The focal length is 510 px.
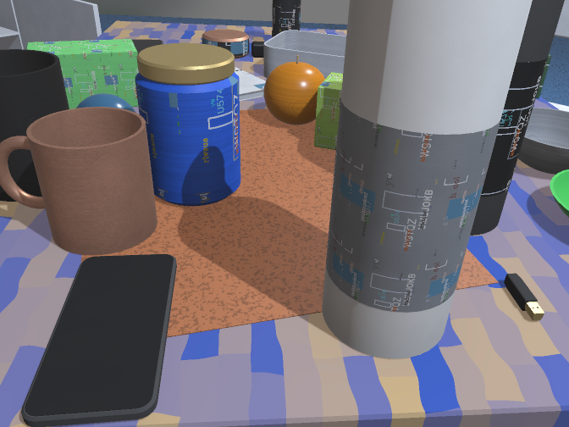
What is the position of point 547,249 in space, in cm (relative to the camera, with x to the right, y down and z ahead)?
(23.1, 3.2, 43.4)

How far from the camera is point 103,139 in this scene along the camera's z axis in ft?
1.459

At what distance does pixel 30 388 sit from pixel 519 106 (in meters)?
0.385

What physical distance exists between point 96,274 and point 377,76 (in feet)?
0.823

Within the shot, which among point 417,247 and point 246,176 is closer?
point 417,247

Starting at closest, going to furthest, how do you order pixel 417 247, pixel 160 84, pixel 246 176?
pixel 417 247
pixel 160 84
pixel 246 176

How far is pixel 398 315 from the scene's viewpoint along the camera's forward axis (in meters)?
0.304

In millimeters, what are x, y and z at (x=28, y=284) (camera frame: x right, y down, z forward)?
(-185, 51, 379)

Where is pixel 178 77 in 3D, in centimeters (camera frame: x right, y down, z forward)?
(-8.5, -10.9, 41.1)

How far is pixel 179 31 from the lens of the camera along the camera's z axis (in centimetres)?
108.0

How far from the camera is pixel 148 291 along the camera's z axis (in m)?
0.362

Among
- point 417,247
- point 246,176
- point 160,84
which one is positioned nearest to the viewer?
point 417,247

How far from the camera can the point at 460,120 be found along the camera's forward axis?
239 mm

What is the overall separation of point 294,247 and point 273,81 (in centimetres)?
27.2

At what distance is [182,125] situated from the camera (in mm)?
429

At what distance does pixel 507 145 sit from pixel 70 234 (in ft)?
1.162

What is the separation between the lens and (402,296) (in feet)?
0.971

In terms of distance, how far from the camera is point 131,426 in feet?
0.921

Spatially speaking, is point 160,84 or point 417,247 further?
point 160,84

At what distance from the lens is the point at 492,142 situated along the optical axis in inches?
10.33

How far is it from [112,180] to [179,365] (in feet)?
0.488

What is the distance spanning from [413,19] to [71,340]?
0.269 meters
